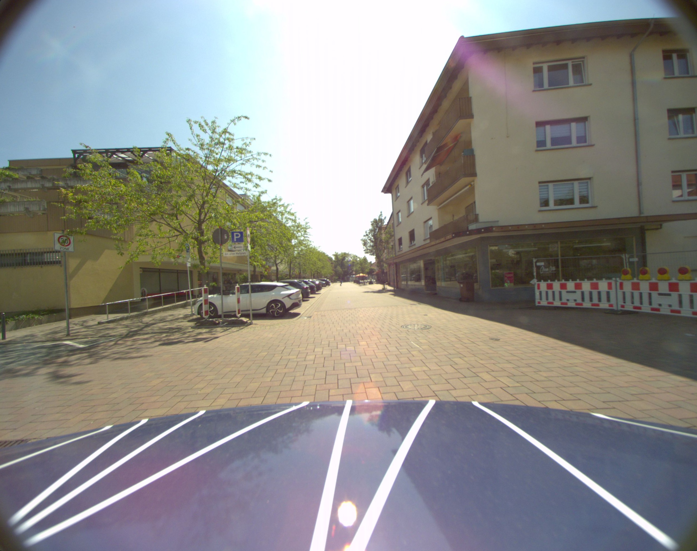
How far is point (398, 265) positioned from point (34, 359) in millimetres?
25189

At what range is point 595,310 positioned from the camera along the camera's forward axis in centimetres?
810

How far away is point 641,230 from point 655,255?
134 cm

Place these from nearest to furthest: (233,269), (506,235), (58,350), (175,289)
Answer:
(58,350) < (506,235) < (175,289) < (233,269)

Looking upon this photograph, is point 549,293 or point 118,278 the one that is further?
point 118,278

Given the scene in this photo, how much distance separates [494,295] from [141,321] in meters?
16.7

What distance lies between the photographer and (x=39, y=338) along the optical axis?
877 cm

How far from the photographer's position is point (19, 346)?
7.76 m

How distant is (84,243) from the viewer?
41.0 feet

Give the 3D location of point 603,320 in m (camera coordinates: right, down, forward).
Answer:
(7.79, 1.29, 7.53)

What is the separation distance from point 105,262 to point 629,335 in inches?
853

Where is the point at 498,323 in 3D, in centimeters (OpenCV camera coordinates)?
(461, 140, 759)

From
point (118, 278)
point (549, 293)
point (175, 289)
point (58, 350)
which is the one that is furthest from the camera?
point (175, 289)

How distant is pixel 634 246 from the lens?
36.5 feet

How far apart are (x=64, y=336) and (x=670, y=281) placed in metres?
25.0

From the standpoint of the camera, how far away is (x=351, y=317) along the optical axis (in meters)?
10.5

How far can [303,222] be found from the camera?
96.9ft

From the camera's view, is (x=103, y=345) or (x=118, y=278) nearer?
(x=103, y=345)

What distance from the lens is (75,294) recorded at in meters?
12.0

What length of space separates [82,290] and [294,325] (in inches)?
466

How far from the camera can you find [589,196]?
37.7 feet

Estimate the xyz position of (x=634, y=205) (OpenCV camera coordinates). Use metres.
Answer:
(12.96, -3.31, 11.14)
